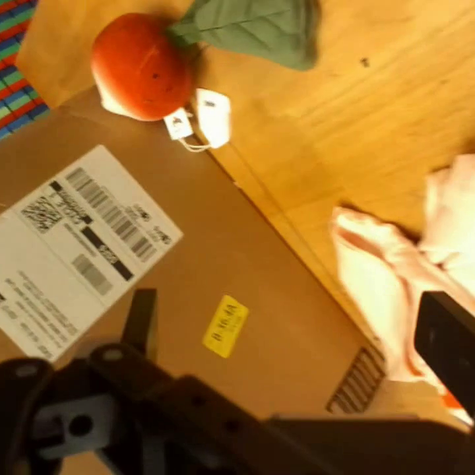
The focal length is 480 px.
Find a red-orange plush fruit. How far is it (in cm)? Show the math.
Position in the image: (140, 68)
Edge pixels: (100, 89), (176, 48)
Size in the image = √((176 - 100)² + (89 - 48)²) = 86 px
Physical size ≈ 6.5 cm
Depth = focal length × physical size / size in the image = 480 × 6.5 / 86 = 36.3 cm
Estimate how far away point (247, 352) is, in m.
0.406
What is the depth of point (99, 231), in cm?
37.0
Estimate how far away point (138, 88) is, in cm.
36.3
